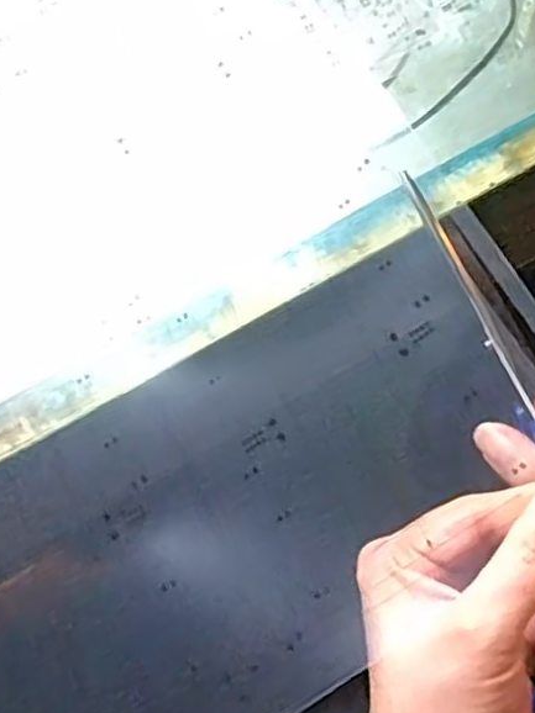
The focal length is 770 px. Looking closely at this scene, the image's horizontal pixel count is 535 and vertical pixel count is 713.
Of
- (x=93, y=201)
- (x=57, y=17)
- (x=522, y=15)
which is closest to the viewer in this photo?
(x=93, y=201)

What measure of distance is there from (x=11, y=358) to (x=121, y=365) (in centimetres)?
4.6

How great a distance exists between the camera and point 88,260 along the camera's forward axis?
0.340 metres

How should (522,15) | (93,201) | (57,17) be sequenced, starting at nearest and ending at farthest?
(93,201)
(57,17)
(522,15)

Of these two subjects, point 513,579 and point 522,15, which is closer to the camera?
point 513,579

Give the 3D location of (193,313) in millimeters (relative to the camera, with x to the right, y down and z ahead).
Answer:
(-31, -20, 336)

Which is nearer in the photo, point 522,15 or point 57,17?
point 57,17

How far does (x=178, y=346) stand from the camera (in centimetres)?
33.5

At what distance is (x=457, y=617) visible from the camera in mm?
242

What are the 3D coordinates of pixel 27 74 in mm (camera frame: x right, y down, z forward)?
(-117, -140, 377)

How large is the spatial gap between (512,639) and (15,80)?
327 mm

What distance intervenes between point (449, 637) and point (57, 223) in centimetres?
23.2

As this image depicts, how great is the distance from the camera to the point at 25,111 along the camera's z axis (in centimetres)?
36.9

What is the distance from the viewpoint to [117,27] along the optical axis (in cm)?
37.7

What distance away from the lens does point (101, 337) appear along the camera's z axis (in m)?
0.333

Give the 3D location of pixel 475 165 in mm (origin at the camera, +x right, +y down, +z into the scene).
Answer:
(98, -90, 346)

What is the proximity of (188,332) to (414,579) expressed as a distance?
0.137 m

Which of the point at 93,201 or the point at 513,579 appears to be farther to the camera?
the point at 93,201

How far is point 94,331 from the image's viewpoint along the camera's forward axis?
0.333m

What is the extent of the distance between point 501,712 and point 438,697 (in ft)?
0.063

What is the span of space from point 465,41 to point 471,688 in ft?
1.567

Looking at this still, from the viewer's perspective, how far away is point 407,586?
0.271 meters

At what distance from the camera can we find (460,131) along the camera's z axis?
542mm
